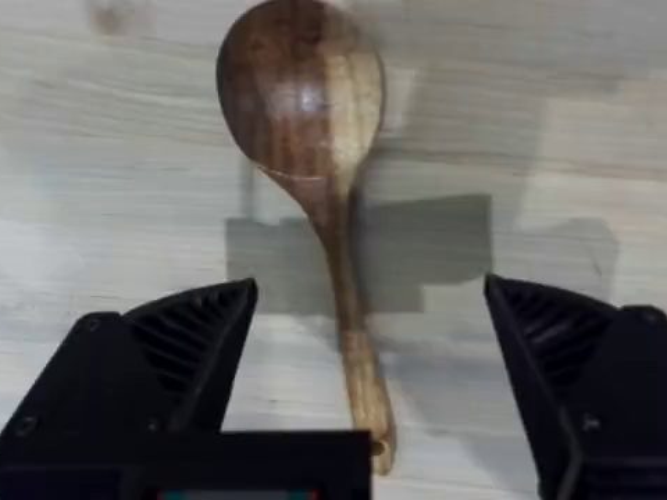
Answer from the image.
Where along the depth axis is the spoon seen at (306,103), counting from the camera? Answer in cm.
Relative to the camera, the spoon seen at (306,103) sits at a depth of 22.7cm.
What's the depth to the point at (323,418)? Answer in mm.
Looking through the camera, the point at (323,418) is about 286mm away.
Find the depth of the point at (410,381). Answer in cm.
The z-distance from the camera to the point at (410,381) is 27.2cm.
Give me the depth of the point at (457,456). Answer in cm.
In camera coordinates, the point at (457,456) has a depth of 28.5cm.
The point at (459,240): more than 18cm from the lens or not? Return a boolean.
true
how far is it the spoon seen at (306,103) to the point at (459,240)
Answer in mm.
The direct distance between the spoon seen at (306,103) and the point at (459,240) works out to 97mm.
